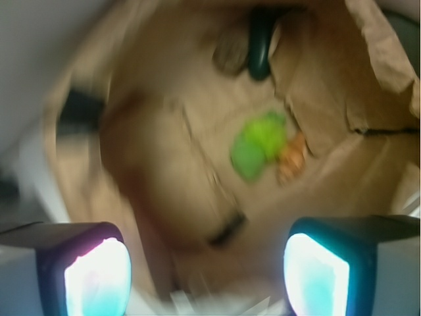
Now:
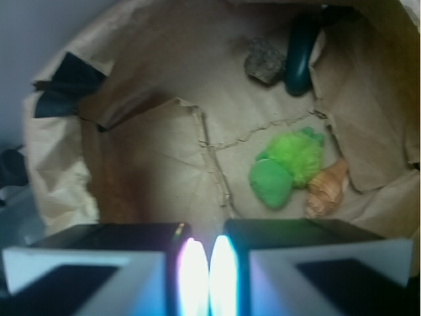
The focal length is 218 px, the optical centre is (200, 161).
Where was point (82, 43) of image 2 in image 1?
[84, 71]
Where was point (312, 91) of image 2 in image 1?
[271, 76]
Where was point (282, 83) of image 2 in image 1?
[246, 71]
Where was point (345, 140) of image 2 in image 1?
[300, 116]
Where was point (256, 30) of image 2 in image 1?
[219, 25]
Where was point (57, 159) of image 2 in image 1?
[87, 180]
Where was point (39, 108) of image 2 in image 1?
[60, 140]
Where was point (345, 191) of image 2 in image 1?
[305, 158]
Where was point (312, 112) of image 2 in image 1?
[273, 95]
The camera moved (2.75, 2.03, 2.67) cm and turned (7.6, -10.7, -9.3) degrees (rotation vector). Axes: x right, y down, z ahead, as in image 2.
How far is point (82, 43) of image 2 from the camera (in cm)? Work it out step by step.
Same point in image 1: (84, 71)
Lens distortion: too large to triangulate
Depth ≈ 10.9 cm
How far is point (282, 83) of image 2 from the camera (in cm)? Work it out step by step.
Same point in image 1: (246, 71)
Lens distortion: small
Without the rotation = (246, 71) rotated by (-7.6, 10.7, 9.3) degrees = (300, 111)
Parallax in y = 111 − 83 = 28 px
Pixels from centre = 111 − 161 = -50 px
Depth = (focal length × move down − pixels from centre × move ahead) ÷ parallax = (218 × 2.03 − (-50) × 2.67) ÷ 28 = (442.54 − (-133.5)) ÷ 28 = 576.04 ÷ 28 = 20.6 cm
